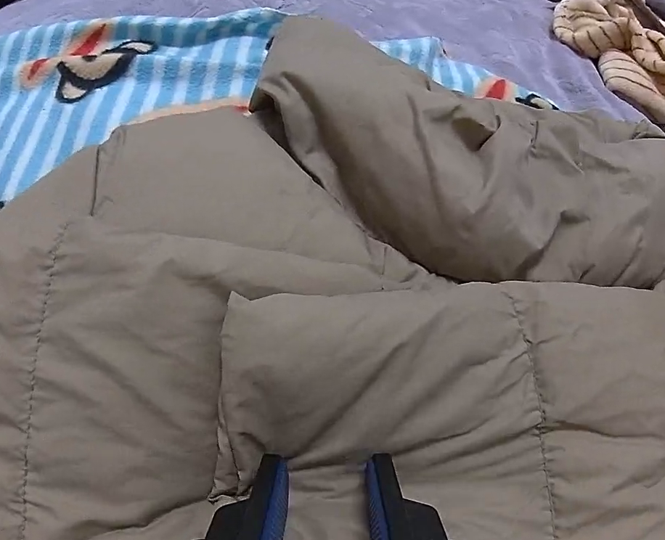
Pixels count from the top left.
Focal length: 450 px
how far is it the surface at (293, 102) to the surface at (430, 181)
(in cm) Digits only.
6.0

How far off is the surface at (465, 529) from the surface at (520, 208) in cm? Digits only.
11.9

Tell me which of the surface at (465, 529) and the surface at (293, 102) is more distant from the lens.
surface at (293, 102)

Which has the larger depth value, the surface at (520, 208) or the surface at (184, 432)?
surface at (520, 208)

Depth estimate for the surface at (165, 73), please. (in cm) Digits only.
21.9

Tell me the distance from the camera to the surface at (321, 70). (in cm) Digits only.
16.5

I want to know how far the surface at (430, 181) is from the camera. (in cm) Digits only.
15.4

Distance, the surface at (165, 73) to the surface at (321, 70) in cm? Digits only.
10.6

